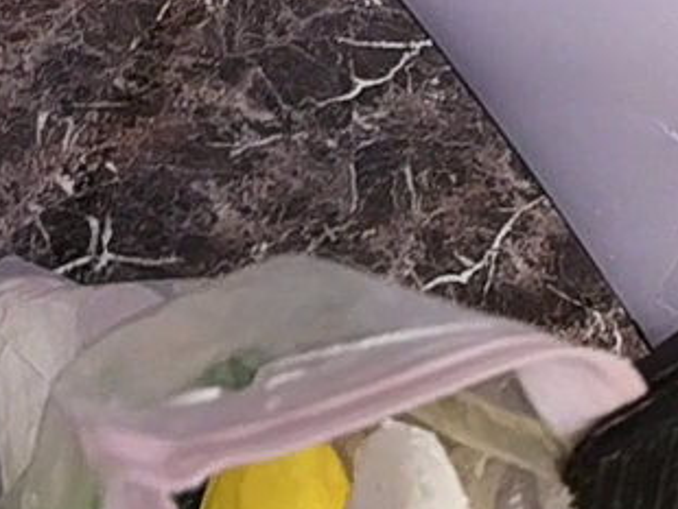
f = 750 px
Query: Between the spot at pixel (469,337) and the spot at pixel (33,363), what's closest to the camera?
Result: spot at pixel (469,337)
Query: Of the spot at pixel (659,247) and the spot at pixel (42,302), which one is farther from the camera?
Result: spot at pixel (659,247)
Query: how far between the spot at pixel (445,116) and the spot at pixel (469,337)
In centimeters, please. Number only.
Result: 55.4
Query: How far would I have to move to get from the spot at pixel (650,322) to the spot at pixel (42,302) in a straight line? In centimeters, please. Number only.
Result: 58.8
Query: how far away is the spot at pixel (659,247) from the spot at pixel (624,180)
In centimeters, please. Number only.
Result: 7.3
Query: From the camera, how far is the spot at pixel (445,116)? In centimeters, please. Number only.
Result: 62.0
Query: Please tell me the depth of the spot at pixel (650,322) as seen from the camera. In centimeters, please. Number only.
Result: 69.5
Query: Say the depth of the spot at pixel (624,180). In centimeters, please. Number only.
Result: 66.4
